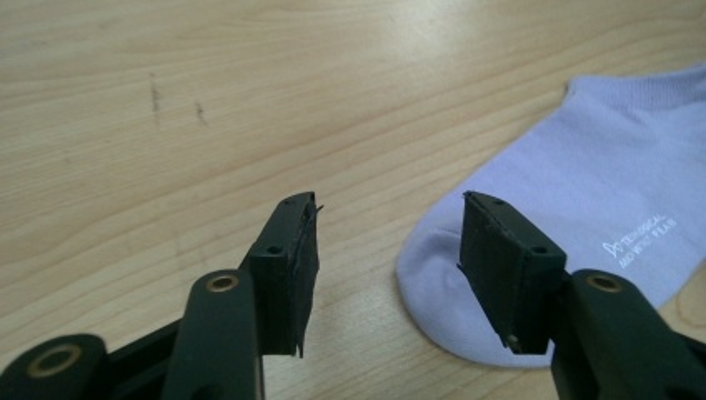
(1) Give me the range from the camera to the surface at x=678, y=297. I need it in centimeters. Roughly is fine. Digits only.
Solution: 13
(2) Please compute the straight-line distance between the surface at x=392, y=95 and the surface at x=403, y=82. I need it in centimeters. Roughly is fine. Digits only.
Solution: 1
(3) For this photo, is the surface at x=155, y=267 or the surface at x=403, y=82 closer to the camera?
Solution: surface at x=155, y=267
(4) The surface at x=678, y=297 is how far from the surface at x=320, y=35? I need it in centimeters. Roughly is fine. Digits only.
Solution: 21
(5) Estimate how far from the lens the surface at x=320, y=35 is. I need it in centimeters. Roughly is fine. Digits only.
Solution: 21
